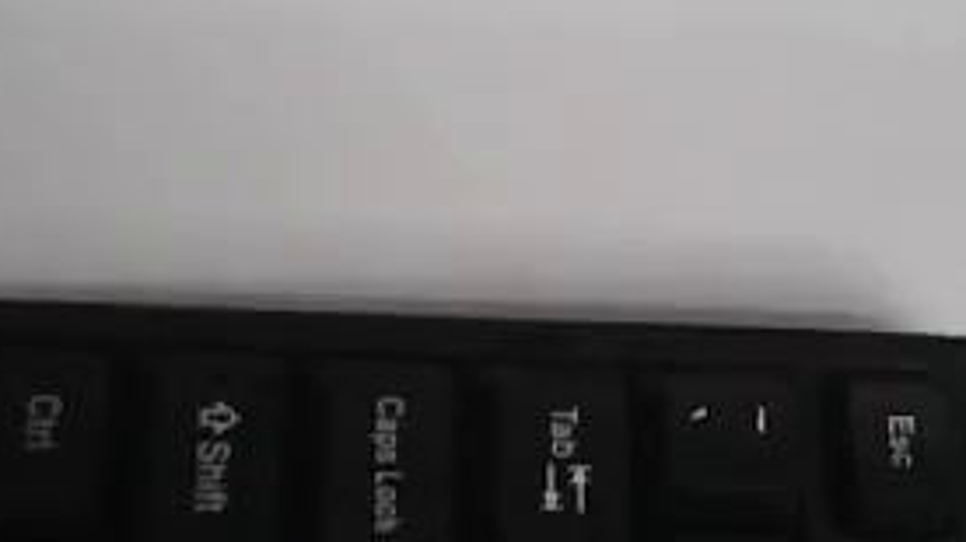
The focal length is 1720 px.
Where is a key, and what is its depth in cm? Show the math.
Location: (383, 410)
Edges: (323, 465), (453, 465)
Size in pixels = 453 - 323 = 130 px
Real size ≈ 1.4 cm
Distance = focal length × real size / size in pixels = 1720 × 1.4 / 130 = 18.5 cm
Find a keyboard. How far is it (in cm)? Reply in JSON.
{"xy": [782, 540], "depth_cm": 18.6}
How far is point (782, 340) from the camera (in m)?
0.198
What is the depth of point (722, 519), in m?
0.187
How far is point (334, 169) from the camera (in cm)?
21.9
